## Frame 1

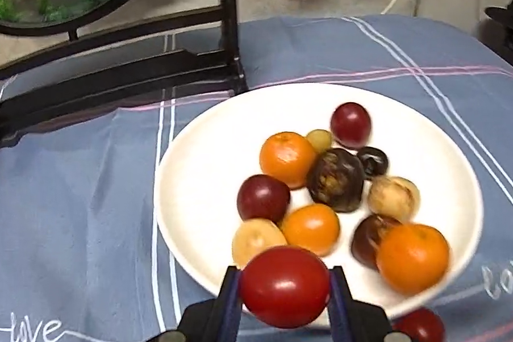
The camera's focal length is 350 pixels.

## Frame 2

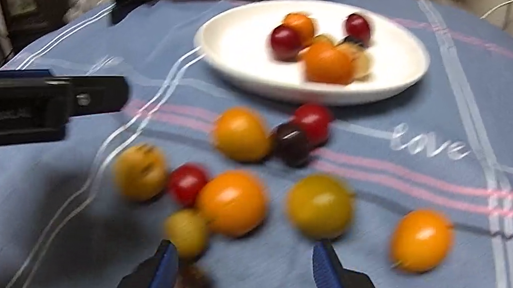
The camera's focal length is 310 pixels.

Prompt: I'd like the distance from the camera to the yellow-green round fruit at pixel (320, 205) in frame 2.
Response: approximately 0.160 m

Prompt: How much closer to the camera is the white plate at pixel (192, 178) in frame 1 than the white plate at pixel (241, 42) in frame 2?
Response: 0.071 m

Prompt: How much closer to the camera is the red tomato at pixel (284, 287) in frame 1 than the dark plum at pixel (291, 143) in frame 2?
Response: 0.106 m

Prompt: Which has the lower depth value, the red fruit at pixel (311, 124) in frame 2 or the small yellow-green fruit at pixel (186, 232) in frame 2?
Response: the small yellow-green fruit

